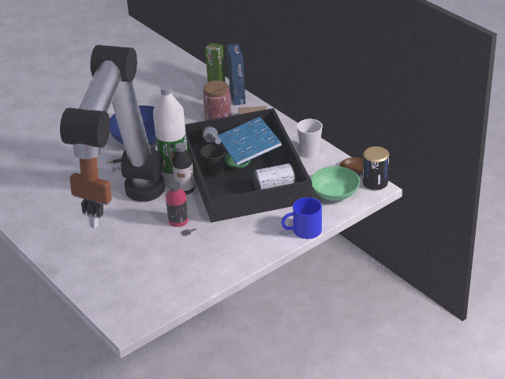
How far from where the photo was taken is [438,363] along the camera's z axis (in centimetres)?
359.7

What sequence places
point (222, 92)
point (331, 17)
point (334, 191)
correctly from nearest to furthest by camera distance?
point (334, 191) → point (222, 92) → point (331, 17)

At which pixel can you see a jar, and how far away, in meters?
(216, 99), 3.387 meters

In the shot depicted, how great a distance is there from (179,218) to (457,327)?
1.208 meters

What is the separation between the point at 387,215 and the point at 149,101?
37.12 inches

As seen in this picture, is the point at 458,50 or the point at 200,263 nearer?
the point at 200,263

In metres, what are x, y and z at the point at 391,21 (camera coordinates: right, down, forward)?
(0.435, -0.524, 3.384)

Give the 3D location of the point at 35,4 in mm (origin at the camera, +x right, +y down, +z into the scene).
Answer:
(-833, -711, 4160)

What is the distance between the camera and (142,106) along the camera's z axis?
11.302ft

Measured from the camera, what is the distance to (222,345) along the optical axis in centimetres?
370.6

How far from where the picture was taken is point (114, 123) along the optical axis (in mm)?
3410

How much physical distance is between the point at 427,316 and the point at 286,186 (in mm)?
990

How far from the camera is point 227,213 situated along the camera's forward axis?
3059mm

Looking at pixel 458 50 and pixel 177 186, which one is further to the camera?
pixel 458 50

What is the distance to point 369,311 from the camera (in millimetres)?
3806

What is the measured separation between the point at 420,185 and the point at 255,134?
697 millimetres

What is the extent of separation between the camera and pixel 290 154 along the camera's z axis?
10.590 feet

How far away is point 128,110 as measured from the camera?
2914 millimetres
